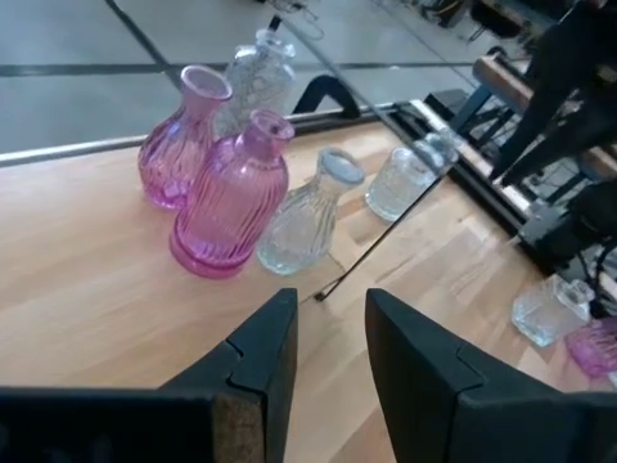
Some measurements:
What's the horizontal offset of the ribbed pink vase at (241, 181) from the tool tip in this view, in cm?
Maybe 4.9 cm left.

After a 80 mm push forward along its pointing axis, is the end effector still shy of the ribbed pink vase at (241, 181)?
yep

